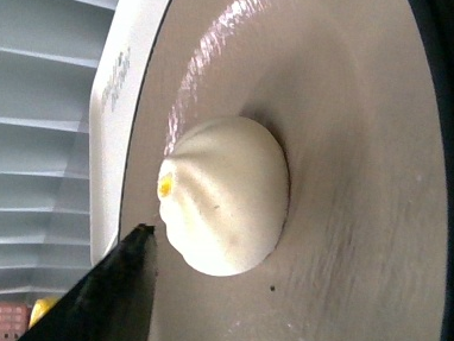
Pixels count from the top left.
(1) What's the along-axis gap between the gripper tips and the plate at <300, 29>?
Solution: 84 millimetres forward.
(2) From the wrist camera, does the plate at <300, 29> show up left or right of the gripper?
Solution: Right, judging by the image.
